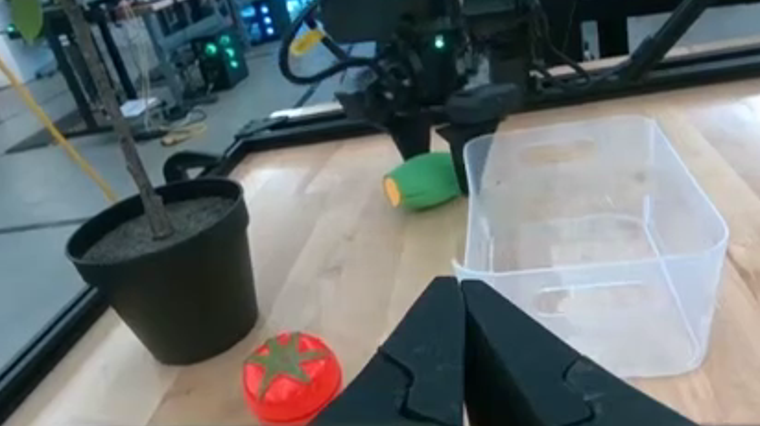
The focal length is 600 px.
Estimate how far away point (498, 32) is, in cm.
69.2
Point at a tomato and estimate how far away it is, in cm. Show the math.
Position in the image: (292, 366)
Opposite edges: (252, 411), (326, 346)
Apparent size = √((326 - 252)² + (411 - 346)²) = 98 px
Physical size ≈ 5.2 cm
Distance = focal length × physical size / apparent size = 600 × 5.2 / 98 = 31.8 cm
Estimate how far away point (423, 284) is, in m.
0.448
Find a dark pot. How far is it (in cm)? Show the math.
Position in the image: (178, 290)
Opposite edges: (109, 300), (247, 249)
Apparent size = √((247 - 109)² + (300 - 249)²) = 147 px
Physical size ≈ 9.1 cm
Distance = focal length × physical size / apparent size = 600 × 9.1 / 147 = 37.1 cm
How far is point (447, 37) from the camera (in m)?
0.498
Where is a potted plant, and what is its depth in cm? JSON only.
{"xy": [157, 249], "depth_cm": 36.1}
